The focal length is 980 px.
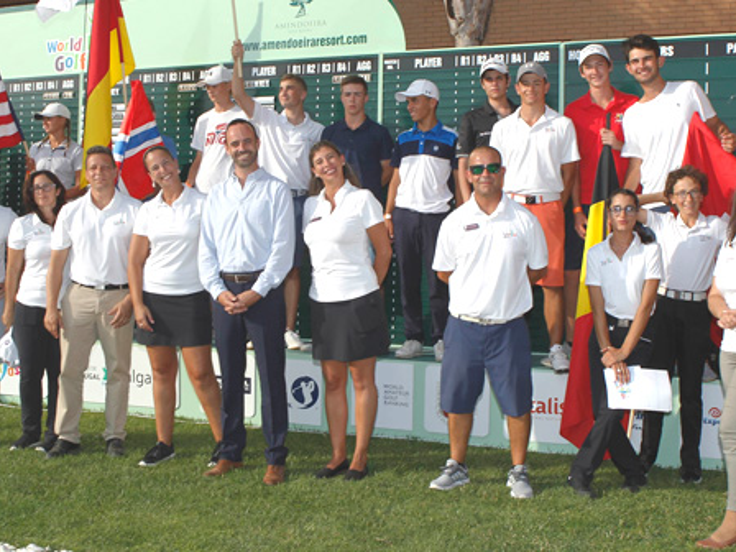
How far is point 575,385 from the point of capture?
5995mm

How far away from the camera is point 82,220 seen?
631cm

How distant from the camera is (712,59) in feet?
24.6

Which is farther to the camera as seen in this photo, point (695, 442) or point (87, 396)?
point (87, 396)

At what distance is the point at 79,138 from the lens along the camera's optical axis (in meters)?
9.44

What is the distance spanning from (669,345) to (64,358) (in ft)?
12.6

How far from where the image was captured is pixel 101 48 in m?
8.50

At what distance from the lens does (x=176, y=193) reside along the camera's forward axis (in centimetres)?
615

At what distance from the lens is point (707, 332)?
580 cm

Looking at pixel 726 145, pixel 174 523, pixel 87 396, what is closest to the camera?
pixel 174 523

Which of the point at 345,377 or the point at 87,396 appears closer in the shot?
the point at 345,377

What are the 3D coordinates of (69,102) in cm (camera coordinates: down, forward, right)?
(-173, 961, -297)

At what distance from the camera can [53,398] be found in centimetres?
683

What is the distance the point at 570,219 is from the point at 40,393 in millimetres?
4019

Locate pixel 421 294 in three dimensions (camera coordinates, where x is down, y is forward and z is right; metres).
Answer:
(0.15, 7.98, 0.43)

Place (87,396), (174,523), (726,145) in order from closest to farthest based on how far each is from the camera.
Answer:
(174,523) < (726,145) < (87,396)

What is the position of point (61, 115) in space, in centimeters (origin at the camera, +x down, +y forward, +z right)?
(-142, 853, -271)

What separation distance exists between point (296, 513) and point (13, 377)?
4.39 meters

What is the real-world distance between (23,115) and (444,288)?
510 cm

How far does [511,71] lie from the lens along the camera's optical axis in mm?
8005

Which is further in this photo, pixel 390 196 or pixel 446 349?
pixel 390 196

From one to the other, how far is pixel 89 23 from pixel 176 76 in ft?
3.89

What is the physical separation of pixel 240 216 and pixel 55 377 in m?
2.03
